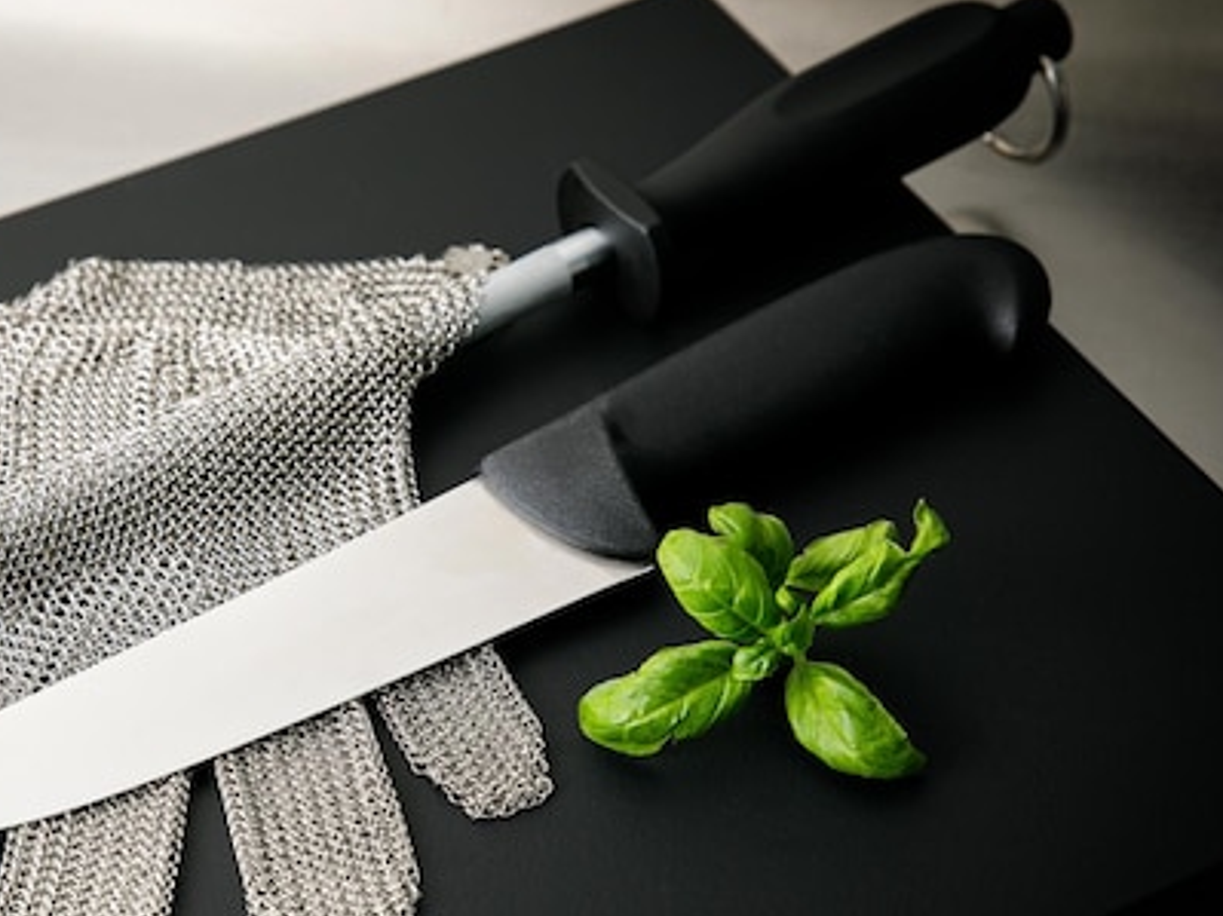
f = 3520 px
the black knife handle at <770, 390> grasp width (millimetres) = 35
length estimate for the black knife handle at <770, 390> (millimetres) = 128
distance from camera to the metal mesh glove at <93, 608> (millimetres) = 772
